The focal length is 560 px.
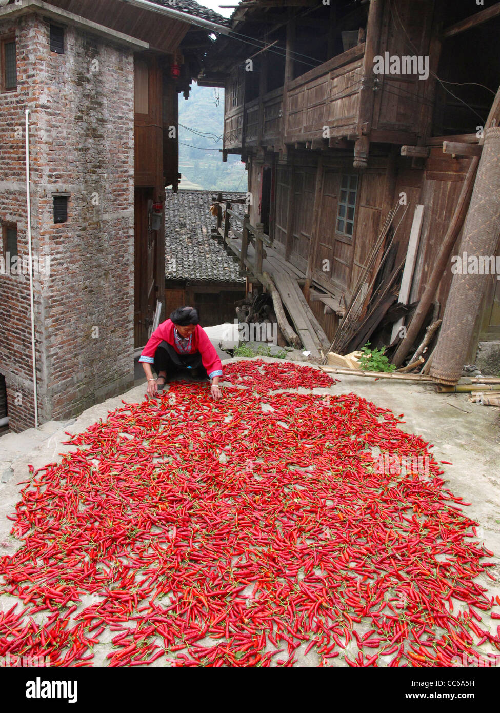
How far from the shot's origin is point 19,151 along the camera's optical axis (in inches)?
310

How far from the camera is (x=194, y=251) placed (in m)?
23.6

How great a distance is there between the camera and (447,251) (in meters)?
7.67

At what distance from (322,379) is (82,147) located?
5.14 metres

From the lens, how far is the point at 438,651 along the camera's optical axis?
10.1ft

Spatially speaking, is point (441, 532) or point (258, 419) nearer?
point (441, 532)

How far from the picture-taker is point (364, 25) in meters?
11.7

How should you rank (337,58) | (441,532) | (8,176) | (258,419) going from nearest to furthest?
(441,532)
(258,419)
(8,176)
(337,58)

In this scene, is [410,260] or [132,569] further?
[410,260]

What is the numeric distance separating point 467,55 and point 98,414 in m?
8.05

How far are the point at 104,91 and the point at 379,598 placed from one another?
8.59 m

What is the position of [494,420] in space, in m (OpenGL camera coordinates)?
(2.70, -0.71, -6.17)

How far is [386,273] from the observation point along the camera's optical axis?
32.1 feet

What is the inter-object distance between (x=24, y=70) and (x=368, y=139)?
5.10m

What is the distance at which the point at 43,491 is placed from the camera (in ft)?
14.6

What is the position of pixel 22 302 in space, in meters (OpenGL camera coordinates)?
(-3.41, 0.81, -8.38)

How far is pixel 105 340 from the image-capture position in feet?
32.4

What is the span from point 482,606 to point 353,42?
35.2 feet

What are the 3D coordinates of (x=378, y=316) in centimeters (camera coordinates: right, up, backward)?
(221, 69, -957)

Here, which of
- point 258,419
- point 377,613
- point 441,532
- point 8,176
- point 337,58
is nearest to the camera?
point 377,613

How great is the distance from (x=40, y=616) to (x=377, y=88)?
8.50 meters
